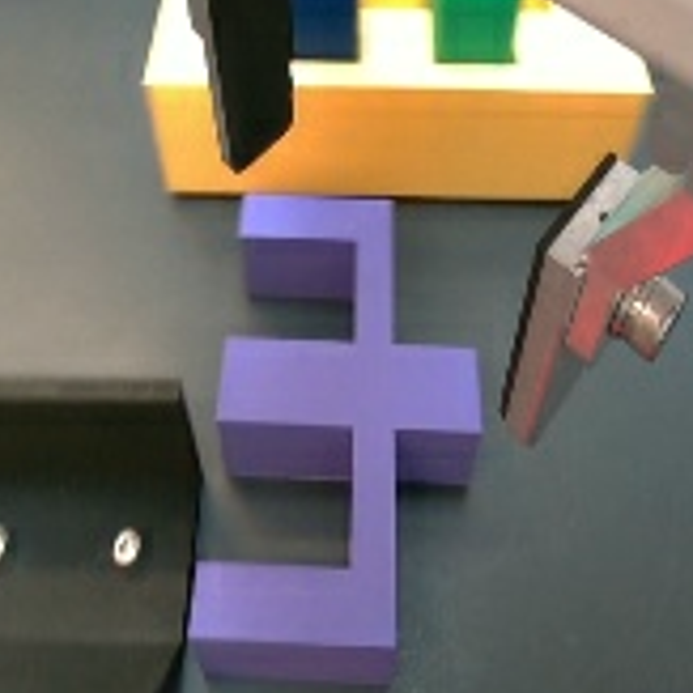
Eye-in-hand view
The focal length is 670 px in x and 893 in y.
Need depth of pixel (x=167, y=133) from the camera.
The depth is 32.3 cm.
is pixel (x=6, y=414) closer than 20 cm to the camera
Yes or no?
No
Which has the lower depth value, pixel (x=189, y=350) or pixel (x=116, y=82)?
Pixel (x=189, y=350), it seems.
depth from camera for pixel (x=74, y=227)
Maybe 33.8 cm.
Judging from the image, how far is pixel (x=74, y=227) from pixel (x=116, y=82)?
About 8.9 cm.
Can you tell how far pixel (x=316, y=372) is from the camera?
Maybe 26.0 cm.
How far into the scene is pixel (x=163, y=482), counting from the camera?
Roughly 26.3 cm from the viewpoint.
